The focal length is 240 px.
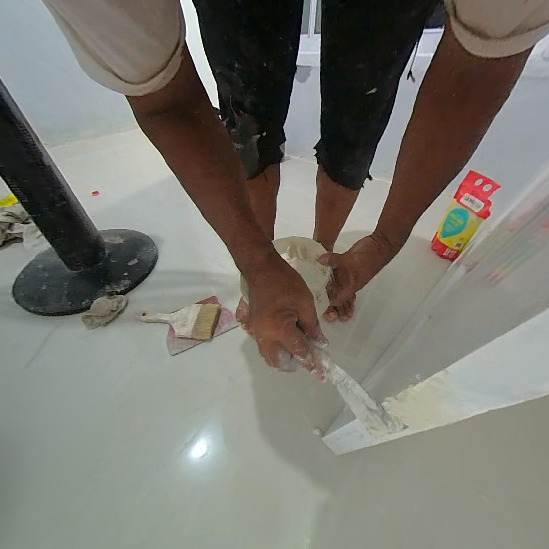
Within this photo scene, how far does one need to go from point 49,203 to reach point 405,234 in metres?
0.846

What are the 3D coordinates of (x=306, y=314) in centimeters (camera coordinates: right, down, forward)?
(3.9, 4.9, 29.3)

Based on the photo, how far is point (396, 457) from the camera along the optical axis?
1.738ft

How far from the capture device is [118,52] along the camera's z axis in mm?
213

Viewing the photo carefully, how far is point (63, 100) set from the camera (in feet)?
3.888

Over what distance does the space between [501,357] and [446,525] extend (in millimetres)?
519

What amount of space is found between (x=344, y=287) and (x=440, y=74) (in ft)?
1.042

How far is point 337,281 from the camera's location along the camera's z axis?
0.446 meters

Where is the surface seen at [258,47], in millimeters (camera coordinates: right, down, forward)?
(-25, -348, 365)

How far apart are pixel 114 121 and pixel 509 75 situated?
1.909 m

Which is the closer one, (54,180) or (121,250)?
(54,180)

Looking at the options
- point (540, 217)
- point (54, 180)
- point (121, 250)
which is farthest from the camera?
point (121, 250)

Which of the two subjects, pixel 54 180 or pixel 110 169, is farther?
pixel 110 169

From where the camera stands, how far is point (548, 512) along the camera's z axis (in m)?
0.403

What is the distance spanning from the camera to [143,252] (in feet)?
2.698

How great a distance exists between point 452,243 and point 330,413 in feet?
2.205

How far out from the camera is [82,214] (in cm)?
73.0

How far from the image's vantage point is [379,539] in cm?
44.6

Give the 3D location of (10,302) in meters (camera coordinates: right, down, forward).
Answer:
(-0.912, 0.096, 0.824)

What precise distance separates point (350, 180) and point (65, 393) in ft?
2.872

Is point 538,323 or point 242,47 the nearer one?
point 538,323

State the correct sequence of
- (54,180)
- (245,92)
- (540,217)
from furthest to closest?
(54,180) > (245,92) > (540,217)

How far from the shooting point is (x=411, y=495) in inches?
18.58
